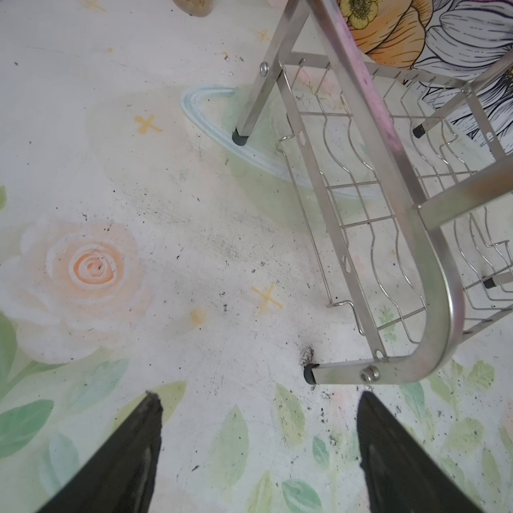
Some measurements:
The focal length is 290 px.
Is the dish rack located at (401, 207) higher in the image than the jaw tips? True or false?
true
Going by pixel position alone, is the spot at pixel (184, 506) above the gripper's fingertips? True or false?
false
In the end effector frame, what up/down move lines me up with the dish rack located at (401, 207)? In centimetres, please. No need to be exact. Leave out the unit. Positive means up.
+4
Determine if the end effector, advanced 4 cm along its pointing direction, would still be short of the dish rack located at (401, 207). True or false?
true
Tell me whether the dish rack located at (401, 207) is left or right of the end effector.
right
